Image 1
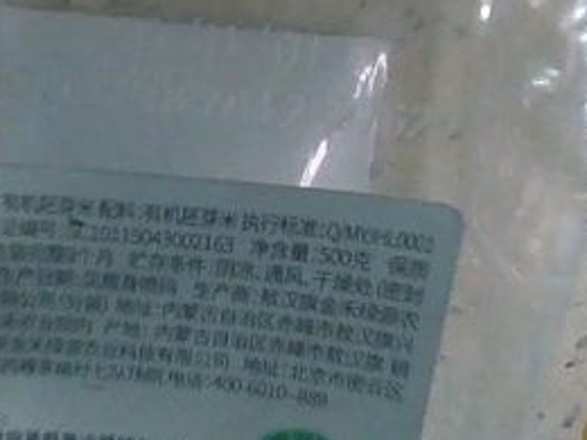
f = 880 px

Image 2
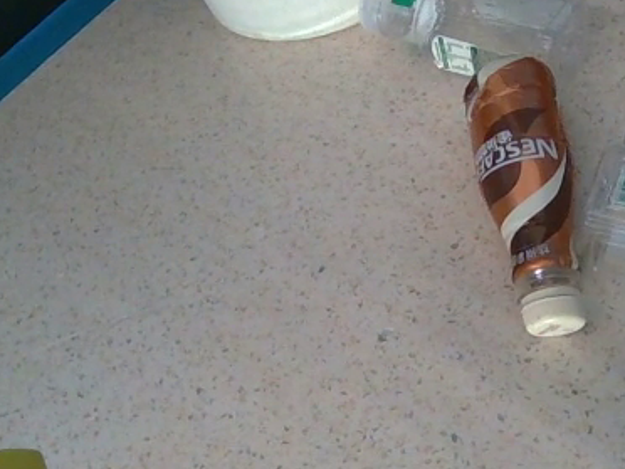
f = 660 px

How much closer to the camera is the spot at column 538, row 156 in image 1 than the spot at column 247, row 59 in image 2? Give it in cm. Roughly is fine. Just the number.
41
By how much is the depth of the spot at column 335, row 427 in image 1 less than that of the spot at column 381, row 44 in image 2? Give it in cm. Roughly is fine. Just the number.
42
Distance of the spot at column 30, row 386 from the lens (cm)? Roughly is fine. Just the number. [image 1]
10
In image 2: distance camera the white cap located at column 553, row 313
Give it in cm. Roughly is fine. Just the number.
33
